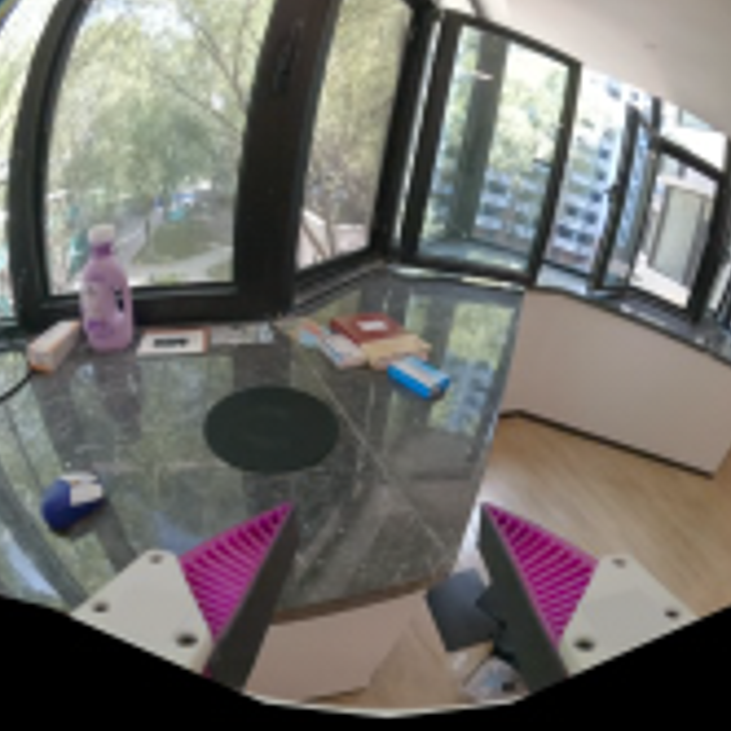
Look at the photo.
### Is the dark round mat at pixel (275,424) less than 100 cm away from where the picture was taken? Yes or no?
yes

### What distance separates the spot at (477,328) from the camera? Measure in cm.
111.3 cm

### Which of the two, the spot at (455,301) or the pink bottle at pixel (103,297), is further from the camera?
the spot at (455,301)

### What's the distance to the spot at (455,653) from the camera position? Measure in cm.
99.9 cm

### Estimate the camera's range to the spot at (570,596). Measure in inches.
2.9 in

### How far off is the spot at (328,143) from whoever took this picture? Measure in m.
0.964 m

